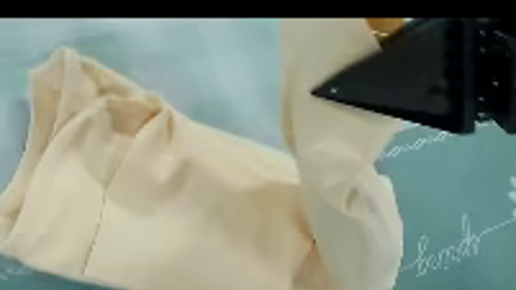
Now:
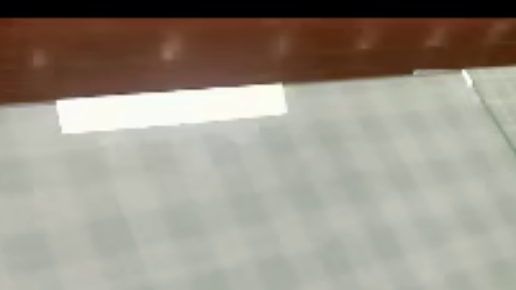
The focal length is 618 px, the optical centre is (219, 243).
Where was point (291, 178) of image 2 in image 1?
out of view
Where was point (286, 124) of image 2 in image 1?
out of view
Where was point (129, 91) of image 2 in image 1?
out of view
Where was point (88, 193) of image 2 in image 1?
out of view
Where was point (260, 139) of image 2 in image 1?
out of view
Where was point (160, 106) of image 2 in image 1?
out of view
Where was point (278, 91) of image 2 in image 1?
out of view
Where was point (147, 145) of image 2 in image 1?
out of view
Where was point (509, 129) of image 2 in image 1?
out of view
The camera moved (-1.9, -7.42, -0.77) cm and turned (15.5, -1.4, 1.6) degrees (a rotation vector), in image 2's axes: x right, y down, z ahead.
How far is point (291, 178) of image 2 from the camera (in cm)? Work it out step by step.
In image 1: out of view, so can't triangulate
Estimated depth: about 67.2 cm
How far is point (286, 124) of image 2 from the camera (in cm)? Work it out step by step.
In image 1: out of view, so can't triangulate
Estimated depth: about 70.5 cm
